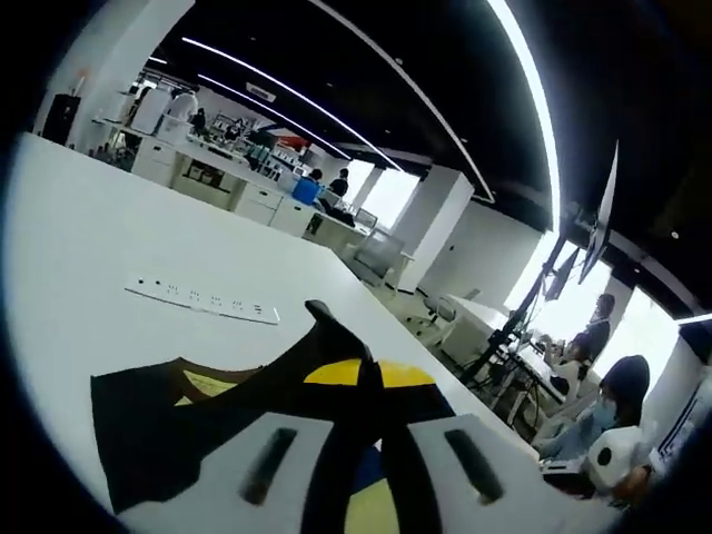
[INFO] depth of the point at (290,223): 2.28 meters
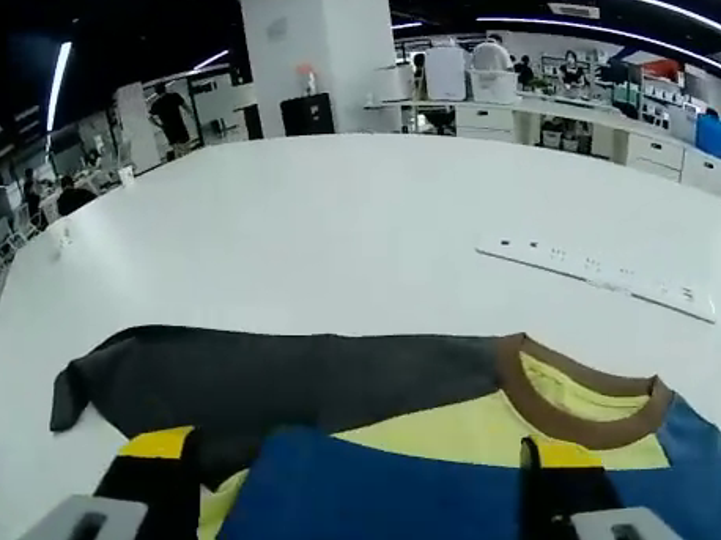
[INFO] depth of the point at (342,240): 0.40 meters
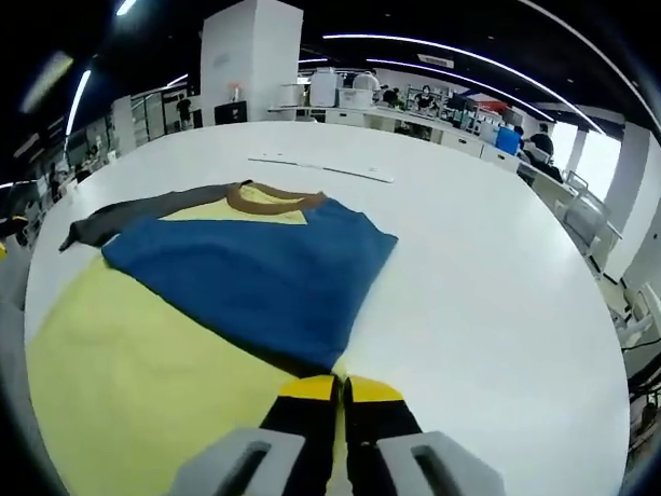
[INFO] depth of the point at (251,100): 2.16 meters
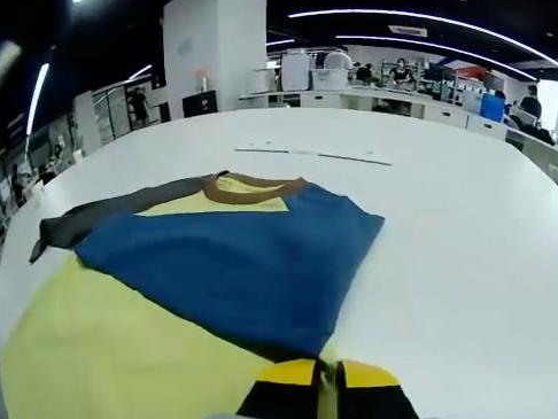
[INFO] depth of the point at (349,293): 0.15 meters
